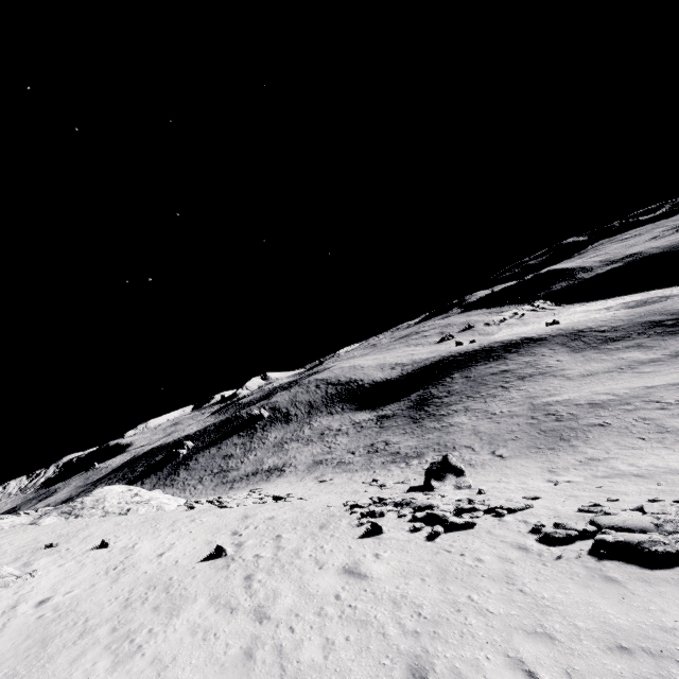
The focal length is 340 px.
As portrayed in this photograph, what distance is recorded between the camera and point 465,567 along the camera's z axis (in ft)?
35.0

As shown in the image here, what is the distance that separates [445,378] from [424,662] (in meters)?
67.9

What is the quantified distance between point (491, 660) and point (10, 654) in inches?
507

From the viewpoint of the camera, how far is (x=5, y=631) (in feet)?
35.1

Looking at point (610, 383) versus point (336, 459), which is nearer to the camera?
point (610, 383)

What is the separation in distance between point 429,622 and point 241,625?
16.9 ft

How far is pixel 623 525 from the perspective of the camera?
10.8m

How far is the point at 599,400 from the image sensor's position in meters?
32.7

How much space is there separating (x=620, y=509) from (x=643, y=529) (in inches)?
104

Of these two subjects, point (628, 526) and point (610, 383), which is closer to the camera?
point (628, 526)

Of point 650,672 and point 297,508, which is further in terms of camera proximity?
point 297,508

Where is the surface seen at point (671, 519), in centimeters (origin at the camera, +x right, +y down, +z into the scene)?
(1030, 559, 1055)

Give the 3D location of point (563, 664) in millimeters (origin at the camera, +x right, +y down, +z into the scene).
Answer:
(4402, 6379, 6660)

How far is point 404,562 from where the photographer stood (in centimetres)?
1159

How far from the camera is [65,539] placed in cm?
1970

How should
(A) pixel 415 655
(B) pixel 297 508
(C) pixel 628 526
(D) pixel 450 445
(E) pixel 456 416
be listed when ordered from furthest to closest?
(E) pixel 456 416 → (D) pixel 450 445 → (B) pixel 297 508 → (C) pixel 628 526 → (A) pixel 415 655

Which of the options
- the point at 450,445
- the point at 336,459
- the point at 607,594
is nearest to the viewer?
the point at 607,594

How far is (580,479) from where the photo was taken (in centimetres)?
2048

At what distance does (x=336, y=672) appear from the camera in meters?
7.40

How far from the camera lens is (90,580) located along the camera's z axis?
13680 mm

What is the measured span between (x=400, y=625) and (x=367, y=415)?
67728 millimetres

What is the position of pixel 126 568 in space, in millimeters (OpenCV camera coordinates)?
(-9105, 9786, 14531)

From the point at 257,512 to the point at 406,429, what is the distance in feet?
112
